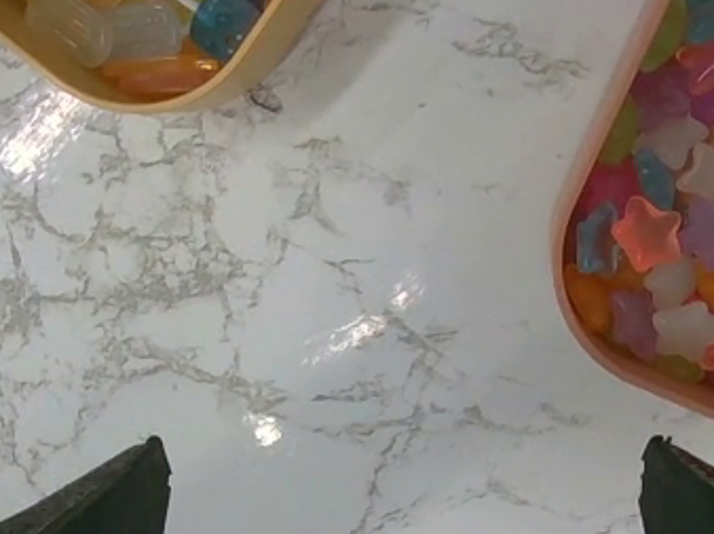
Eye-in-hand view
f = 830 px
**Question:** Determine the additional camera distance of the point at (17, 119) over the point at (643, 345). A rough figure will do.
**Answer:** Seen from the camera, the point at (17, 119) lies further off than the point at (643, 345) by about 2 inches.

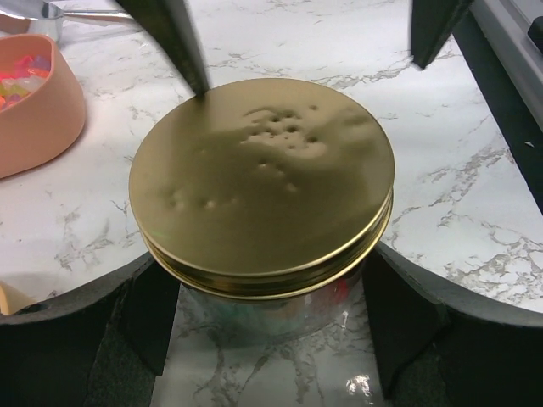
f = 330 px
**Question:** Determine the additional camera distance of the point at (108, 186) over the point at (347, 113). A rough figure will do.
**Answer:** Seen from the camera, the point at (108, 186) lies further off than the point at (347, 113) by about 3 inches.

